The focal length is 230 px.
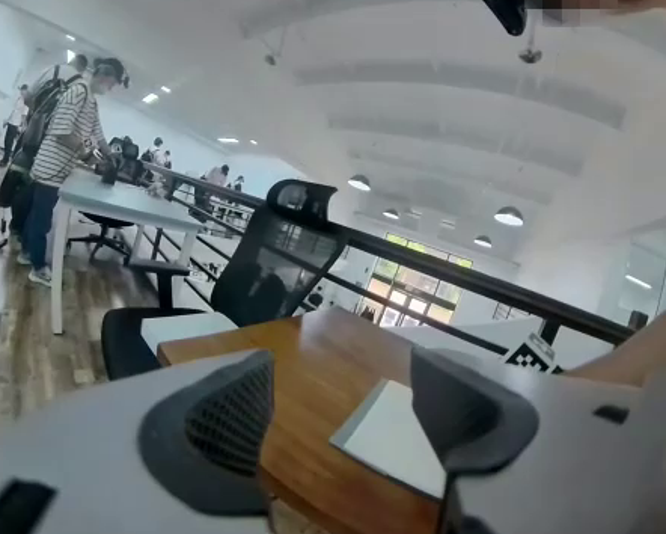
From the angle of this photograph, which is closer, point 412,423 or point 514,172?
point 412,423

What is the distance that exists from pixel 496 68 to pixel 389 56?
1.53 meters

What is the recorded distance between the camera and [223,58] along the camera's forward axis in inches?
107.69

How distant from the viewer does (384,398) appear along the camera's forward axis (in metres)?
0.36

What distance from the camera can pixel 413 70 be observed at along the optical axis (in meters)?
2.52

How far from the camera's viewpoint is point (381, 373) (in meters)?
0.46

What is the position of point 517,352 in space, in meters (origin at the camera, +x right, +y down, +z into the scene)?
(0.257, 0.127, 0.260)

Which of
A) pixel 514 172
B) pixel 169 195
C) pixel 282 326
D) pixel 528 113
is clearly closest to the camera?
pixel 282 326

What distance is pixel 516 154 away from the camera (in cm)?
313.7

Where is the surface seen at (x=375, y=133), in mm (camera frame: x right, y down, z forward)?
(948, -2954, 4460)

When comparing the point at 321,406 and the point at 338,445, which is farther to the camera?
the point at 321,406

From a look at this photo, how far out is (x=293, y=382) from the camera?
34.4cm

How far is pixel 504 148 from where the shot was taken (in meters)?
3.18

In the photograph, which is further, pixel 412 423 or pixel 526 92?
pixel 526 92

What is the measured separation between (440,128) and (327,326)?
447.0 cm

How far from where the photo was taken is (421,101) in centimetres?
306.9

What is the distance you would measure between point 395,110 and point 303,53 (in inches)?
76.65

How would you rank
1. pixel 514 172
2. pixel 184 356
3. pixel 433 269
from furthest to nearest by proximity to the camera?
pixel 514 172
pixel 433 269
pixel 184 356

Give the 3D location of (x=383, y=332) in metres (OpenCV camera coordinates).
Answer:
(0.158, 0.211, 0.706)

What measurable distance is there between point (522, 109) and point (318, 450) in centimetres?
419.8

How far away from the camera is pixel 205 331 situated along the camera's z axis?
719mm

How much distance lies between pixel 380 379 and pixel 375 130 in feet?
16.89

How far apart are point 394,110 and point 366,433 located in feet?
15.33
